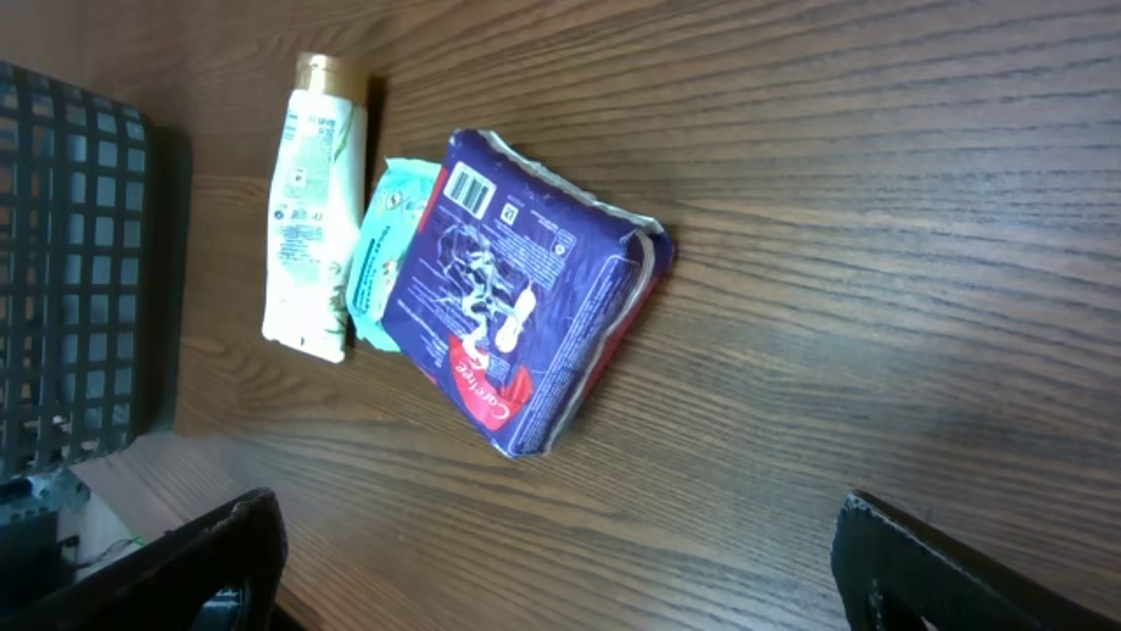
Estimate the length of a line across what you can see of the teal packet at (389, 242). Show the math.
True span ≈ 12.3 cm
Edge pixels: (367, 339), (408, 160)
Span in the image = sqrt((408 - 367)^2 + (339 - 160)^2) = 184 px
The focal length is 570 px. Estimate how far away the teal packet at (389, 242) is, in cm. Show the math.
Depth = focal length * true span / span in the image = 570 * 12.3 / 184 = 38.1 cm
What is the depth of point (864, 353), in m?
0.235
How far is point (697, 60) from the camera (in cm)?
27.7
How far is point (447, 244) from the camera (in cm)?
29.5
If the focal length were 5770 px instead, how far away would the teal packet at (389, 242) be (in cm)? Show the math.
Depth = focal length * true span / span in the image = 5770 * 12.3 / 184 = 385.7 cm
